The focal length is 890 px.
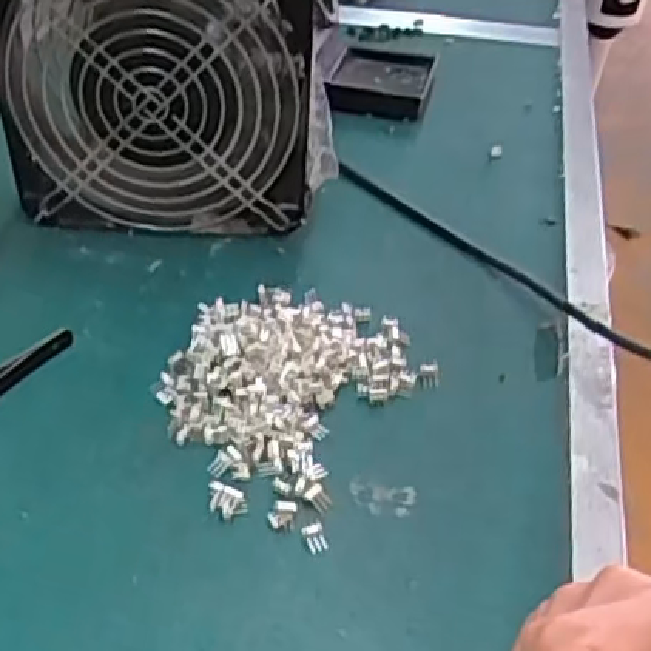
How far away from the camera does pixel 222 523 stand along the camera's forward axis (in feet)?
1.098

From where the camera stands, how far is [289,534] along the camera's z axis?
1.093 feet

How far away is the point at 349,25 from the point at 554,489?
1.436 ft

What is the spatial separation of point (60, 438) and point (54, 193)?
151mm

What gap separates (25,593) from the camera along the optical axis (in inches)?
12.10

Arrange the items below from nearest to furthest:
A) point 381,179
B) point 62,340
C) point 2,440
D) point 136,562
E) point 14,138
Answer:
1. point 136,562
2. point 2,440
3. point 62,340
4. point 14,138
5. point 381,179

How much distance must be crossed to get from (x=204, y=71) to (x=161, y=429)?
0.547ft

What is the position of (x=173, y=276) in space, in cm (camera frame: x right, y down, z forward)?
(-7.7, -2.3, 45.0)

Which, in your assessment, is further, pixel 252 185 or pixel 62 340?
pixel 252 185

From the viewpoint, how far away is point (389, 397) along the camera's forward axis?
0.394 m

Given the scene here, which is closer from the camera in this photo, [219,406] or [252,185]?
[219,406]

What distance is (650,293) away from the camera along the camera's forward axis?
1.799 m

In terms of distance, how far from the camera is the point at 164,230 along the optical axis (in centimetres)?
47.2

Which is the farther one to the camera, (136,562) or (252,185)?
(252,185)

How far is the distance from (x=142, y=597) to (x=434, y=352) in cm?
18.3

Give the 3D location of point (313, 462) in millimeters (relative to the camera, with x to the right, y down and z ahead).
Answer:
(-5, 56, 359)

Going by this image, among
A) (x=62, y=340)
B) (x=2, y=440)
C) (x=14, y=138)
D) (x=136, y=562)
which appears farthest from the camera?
(x=14, y=138)

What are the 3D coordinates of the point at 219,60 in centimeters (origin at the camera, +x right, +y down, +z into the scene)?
(-4.9, -11.8, 41.6)

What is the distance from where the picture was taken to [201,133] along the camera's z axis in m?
0.438

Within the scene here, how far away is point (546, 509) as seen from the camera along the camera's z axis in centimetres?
35.5

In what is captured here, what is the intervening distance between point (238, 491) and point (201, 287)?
135mm

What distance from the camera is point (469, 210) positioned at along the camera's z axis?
0.504 m

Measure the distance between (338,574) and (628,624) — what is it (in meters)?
0.129
